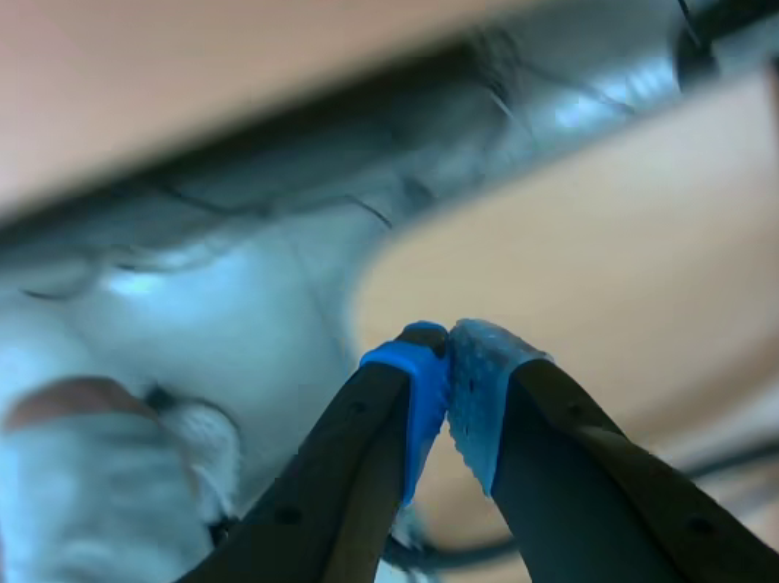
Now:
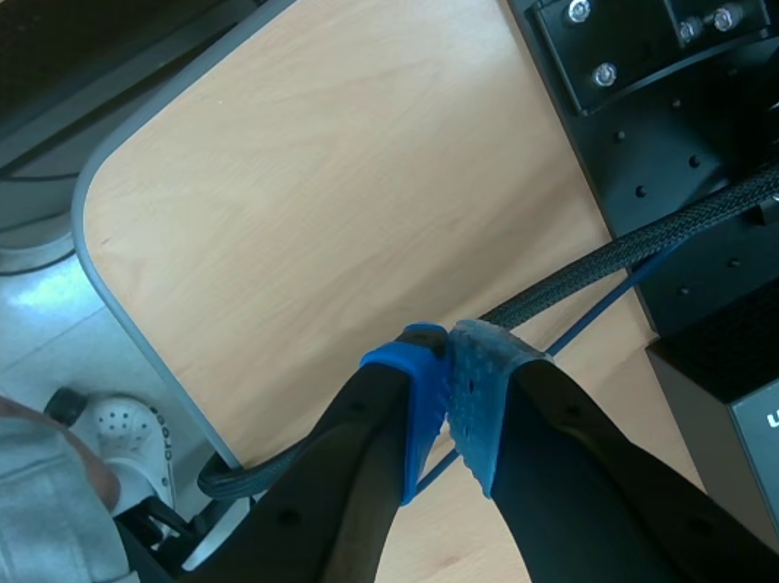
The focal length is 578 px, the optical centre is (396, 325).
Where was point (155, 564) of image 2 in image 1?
out of view
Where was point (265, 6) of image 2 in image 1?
[569, 137]
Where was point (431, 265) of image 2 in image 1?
[659, 395]
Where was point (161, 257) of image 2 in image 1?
hidden
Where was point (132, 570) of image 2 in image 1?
out of view
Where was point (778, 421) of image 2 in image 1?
out of view
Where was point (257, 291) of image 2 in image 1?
hidden
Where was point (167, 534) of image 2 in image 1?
hidden
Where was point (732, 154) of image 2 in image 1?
out of view
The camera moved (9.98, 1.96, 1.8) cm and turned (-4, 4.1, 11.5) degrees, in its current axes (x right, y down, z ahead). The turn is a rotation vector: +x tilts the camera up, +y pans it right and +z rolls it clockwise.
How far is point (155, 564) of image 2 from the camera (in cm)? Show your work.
In image 1: out of view, so can't triangulate
Estimated depth ≈ 66.3 cm
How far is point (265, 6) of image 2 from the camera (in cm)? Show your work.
In image 1: (569, 137)
Lens distortion: small
With the camera's turn undone = (569, 137) rotated by (4, -4.1, -11.5) degrees = (484, 68)
Parallax in x = 484 - 265 = 219 px
Pixels from centre = 484 - 396 = 88 px
Depth = (focal length · move right - pixels from centre · move ahead) / parallax = (578 · 9.98 - 88 · 1.8) / 219 = (5768.44 - 158.4) / 219 = 5610.04 / 219 = 25.6 cm
